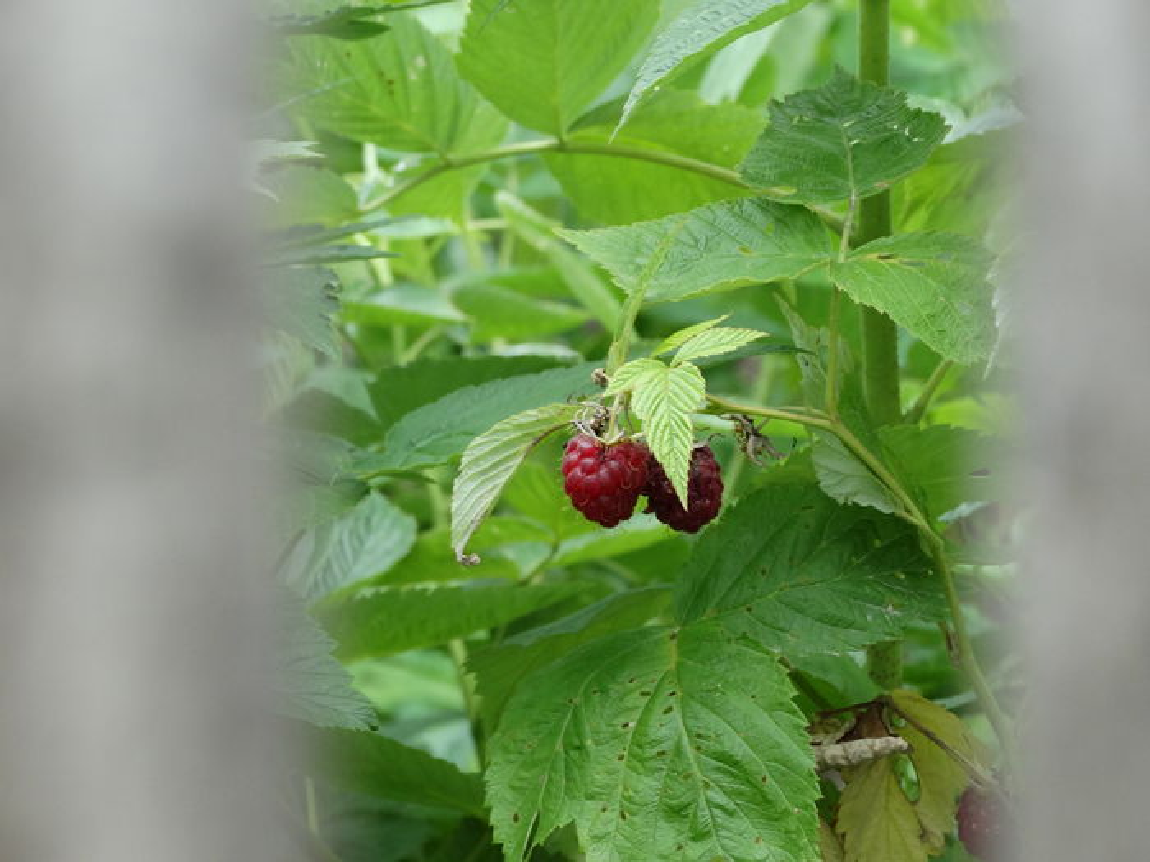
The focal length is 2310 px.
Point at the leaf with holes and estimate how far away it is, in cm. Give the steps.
Pixel: (708, 247)
Opposite edges: (567, 240), (830, 240)
Span in pixels = 830 − 567 = 263 px
Real span ≈ 5.8 cm
Depth = focal length × real span / span in pixels = 2310 × 5.8 / 263 = 50.9 cm
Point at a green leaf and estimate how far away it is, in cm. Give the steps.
Pixel: (807, 572)
Opposite edges: (685, 565), (938, 588)
Span in pixels = √((938 − 685)² + (588 − 565)²) = 254 px
Real span ≈ 5.9 cm
Depth = focal length × real span / span in pixels = 2310 × 5.9 / 254 = 53.7 cm
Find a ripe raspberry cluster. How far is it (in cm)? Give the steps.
Pixel: (634, 478)
Opposite edges: (564, 470), (722, 499)
Span in pixels = √((722 − 564)² + (499 − 470)²) = 161 px
Real span ≈ 3.3 cm
Depth = focal length × real span / span in pixels = 2310 × 3.3 / 161 = 47.3 cm
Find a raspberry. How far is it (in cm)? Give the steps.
Pixel: (605, 476)
Opposite edges: (582, 434), (625, 519)
Span in pixels = √((625 − 582)² + (519 − 434)²) = 95 px
Real span ≈ 2.0 cm
Depth = focal length × real span / span in pixels = 2310 × 2.0 / 95 = 48.6 cm
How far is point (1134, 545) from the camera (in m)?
0.309
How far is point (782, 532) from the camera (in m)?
0.544
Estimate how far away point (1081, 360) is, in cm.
31.0
